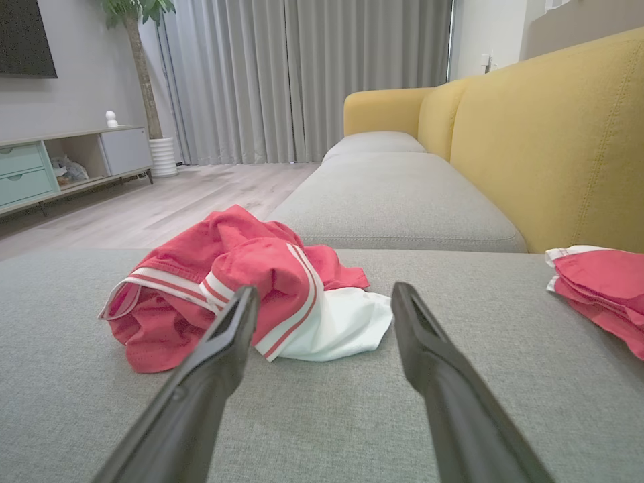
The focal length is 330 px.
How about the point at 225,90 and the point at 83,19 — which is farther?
the point at 225,90

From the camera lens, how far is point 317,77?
3460 millimetres

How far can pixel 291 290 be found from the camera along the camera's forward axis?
215mm

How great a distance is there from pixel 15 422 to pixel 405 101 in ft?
9.146

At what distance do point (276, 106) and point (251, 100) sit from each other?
0.270m

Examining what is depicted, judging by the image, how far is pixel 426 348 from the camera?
7.8 cm

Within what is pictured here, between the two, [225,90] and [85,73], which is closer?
[85,73]

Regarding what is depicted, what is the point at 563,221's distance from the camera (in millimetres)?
571

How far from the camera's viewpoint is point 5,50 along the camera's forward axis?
1991mm

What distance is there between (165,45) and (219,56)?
0.598 metres

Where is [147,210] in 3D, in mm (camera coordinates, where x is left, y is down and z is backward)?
(1148, -204, -2188)

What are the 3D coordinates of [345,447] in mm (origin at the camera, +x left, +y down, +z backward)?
(-14, 123, -188)

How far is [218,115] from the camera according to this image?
376.5 centimetres

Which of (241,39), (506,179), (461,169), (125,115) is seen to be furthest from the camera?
(241,39)

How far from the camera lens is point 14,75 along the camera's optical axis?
2.049m

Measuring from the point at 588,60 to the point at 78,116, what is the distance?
320.7 centimetres

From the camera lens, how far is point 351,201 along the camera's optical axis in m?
0.755
